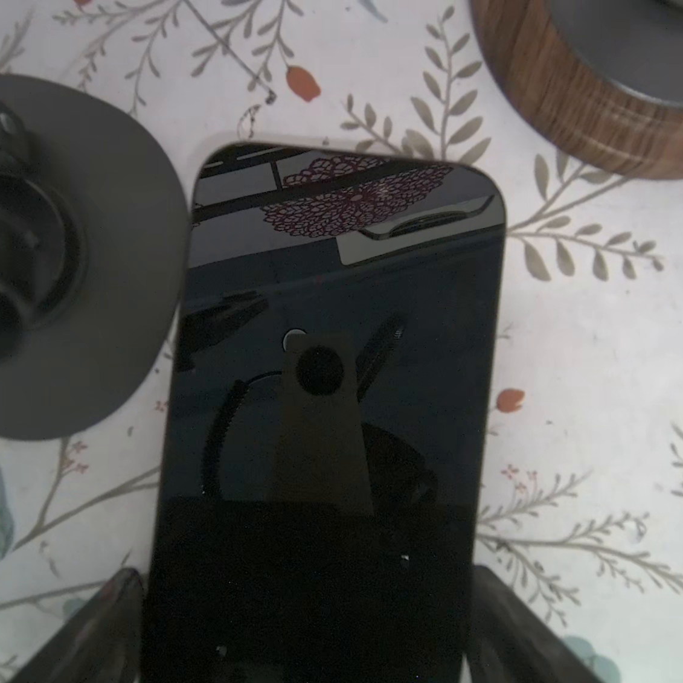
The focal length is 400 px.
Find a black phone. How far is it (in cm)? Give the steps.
Position in the image: (306, 610)
Opposite edges: (167, 429), (481, 459)
Size in pixels = sqrt((481 - 167)**2 + (459 - 429)**2) = 315 px
True size ~ 7.3 cm
Distance = focal length * true size / size in pixels = 400 * 7.3 / 315 = 9.3 cm
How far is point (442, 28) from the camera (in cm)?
10.3
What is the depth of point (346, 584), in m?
0.090
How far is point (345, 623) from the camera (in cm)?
8.9
